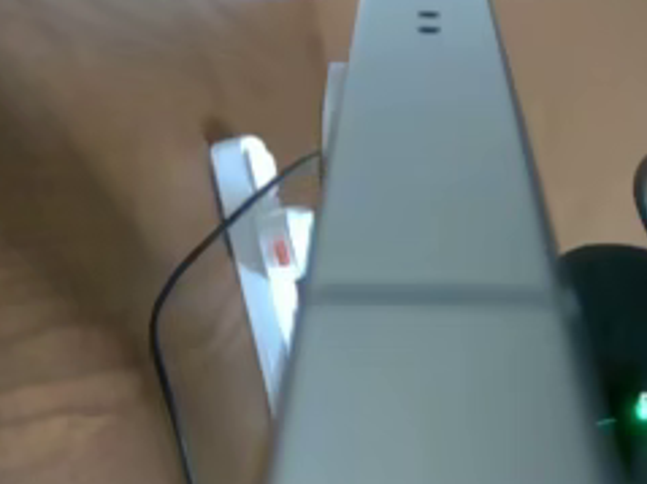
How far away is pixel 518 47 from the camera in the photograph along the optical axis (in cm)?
101.2

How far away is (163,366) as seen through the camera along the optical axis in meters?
0.510

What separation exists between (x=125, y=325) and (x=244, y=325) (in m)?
0.170

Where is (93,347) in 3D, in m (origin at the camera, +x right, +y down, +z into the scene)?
(-0.111, 0.052, 0.446)

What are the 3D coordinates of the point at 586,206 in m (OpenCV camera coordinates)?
(0.307, -0.041, 1.000)

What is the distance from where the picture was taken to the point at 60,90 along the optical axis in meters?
0.471

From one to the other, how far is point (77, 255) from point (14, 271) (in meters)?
0.053

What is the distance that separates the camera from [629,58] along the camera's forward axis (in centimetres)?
97.5

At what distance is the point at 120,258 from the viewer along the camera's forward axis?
491 mm

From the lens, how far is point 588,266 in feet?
0.804

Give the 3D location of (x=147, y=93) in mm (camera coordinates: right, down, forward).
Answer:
(-108, -93, 573)

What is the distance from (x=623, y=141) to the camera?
98.1cm

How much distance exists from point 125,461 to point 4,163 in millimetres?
156

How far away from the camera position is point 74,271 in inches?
17.43

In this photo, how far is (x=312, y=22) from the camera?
1072mm
